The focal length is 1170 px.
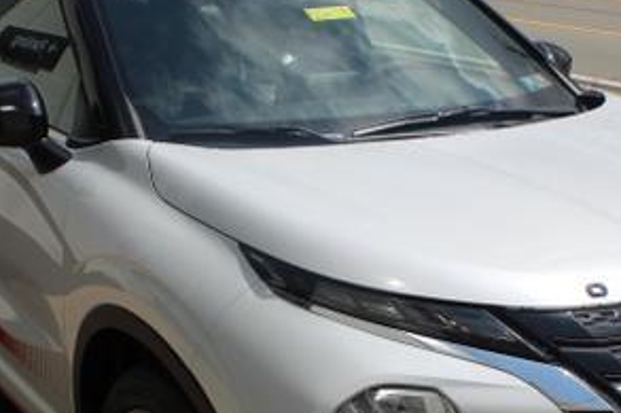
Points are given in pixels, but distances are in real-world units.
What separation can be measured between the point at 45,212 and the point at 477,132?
3.88 feet

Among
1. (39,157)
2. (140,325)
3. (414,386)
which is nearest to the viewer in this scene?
(414,386)

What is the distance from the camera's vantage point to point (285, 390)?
221 centimetres

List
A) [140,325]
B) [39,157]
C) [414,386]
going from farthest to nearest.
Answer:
[39,157], [140,325], [414,386]

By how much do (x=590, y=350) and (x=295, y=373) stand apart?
56cm

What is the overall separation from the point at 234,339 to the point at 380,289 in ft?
1.03

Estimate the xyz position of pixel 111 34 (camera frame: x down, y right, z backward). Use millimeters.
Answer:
(-462, -538, -3211)

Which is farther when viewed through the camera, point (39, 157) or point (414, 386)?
point (39, 157)

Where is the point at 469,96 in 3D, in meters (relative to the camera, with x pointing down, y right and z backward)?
(-0.33, 0.47, -3.49)

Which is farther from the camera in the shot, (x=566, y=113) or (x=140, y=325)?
(x=566, y=113)

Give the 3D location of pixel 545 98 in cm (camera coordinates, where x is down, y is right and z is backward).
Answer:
(-33, 72, -360)

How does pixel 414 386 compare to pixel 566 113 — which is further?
pixel 566 113

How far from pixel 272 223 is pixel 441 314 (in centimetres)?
45

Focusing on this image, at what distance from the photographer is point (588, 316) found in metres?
2.23

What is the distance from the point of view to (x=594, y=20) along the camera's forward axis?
16.9 m

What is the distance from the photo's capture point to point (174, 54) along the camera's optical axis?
128 inches

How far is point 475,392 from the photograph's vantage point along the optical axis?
2133 millimetres

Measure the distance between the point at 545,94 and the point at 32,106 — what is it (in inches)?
61.9

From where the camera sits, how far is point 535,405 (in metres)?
2.13

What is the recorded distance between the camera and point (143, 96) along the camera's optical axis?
308cm

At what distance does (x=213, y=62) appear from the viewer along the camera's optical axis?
326cm

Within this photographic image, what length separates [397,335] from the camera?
7.24 ft

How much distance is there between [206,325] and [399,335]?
16.9 inches
